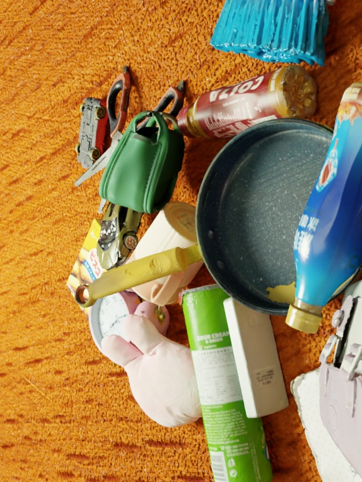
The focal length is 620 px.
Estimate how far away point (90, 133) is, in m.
0.909
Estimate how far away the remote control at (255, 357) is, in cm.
68.7
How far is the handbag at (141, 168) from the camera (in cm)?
73.5
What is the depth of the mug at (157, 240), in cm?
75.2
